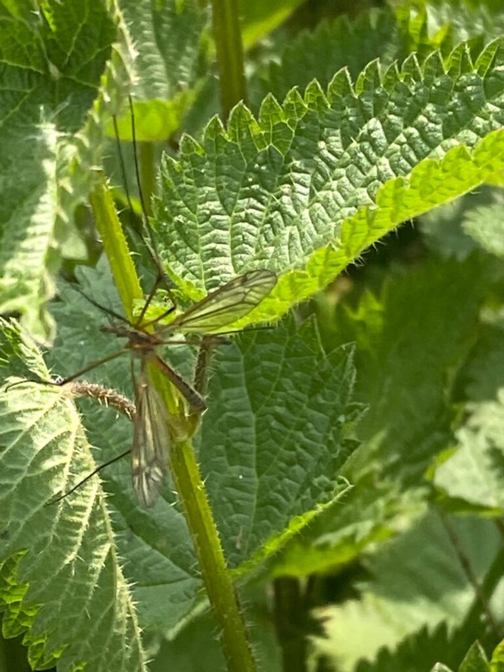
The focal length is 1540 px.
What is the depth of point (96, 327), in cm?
17.6
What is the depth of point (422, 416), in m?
0.215
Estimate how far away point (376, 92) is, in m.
0.151
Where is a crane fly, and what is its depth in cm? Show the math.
Location: (149, 342)
Edge pixels: (130, 97), (140, 501)
Apparent span = √((140 − 130)² + (501 − 97)²) = 404 px
Real span ≈ 3.7 cm
Depth = focal length × real span ÷ apparent span = 1540 × 3.7 ÷ 404 = 14.1 cm
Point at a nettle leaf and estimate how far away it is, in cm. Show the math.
Location: (236, 449)
Edge pixels: (70, 514), (352, 369)
Apparent span = √((352 − 70)² + (514 − 369)²) = 317 px
Real span ≈ 3.6 cm
Depth = focal length × real span ÷ apparent span = 1540 × 3.6 ÷ 317 = 17.5 cm
